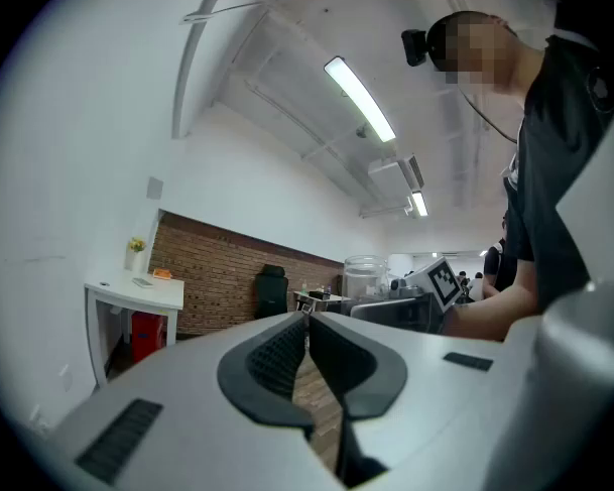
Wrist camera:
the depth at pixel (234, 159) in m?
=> 1.7
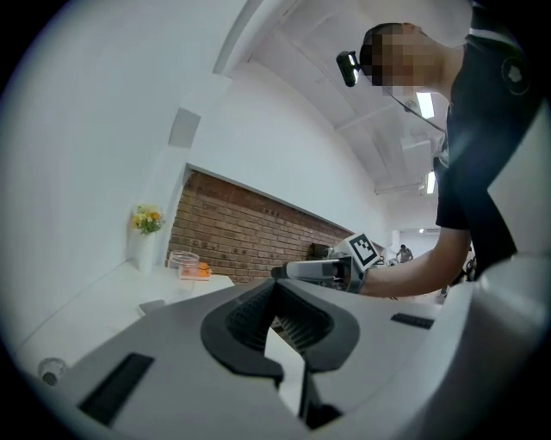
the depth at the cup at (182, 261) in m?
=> 0.2
